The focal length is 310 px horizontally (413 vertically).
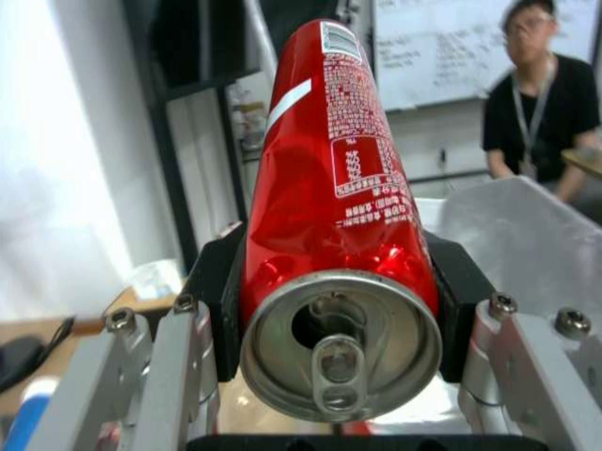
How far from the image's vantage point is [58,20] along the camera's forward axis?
0.627 m

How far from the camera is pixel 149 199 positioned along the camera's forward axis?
88.1 centimetres

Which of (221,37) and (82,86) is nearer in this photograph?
(82,86)

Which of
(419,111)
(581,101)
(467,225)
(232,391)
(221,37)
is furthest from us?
(419,111)

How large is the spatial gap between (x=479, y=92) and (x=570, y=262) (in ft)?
7.872

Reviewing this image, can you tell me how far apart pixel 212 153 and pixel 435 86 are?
184.3 cm

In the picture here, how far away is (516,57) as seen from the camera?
1.451 m

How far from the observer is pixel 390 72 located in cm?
230.0

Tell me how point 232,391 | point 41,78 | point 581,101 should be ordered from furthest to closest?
point 581,101, point 41,78, point 232,391

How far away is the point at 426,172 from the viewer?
275.6cm

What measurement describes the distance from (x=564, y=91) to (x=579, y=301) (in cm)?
160.9

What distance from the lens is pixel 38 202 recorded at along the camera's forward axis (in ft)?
2.463

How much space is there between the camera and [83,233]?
0.724m

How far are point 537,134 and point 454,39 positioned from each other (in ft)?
3.161

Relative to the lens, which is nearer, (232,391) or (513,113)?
(232,391)

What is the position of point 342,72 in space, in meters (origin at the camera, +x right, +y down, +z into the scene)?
(0.016, -0.047, 0.126)

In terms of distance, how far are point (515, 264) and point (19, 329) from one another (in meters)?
1.169

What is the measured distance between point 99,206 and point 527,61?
1.790 m

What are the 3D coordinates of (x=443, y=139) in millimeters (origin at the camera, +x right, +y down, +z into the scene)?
(1231, -559, 2647)

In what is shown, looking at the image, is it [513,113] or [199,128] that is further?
[513,113]

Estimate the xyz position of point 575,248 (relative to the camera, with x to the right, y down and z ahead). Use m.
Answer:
(0.285, 0.018, 0.315)

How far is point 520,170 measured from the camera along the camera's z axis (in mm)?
1610

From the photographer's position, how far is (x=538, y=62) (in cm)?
142.5
